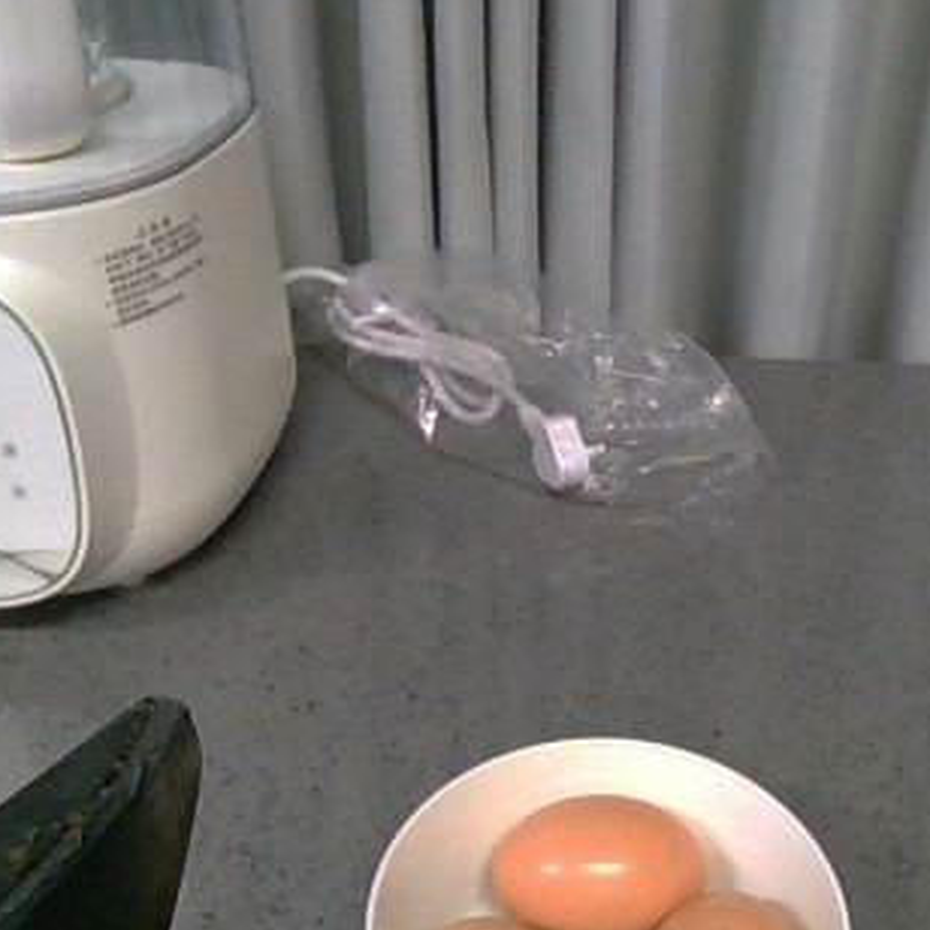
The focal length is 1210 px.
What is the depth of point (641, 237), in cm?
65.0
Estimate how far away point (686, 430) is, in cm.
54.3
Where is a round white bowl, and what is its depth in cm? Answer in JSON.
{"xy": [433, 877], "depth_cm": 32.0}
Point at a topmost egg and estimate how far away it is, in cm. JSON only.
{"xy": [596, 868], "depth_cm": 31.4}
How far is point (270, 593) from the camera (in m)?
0.479
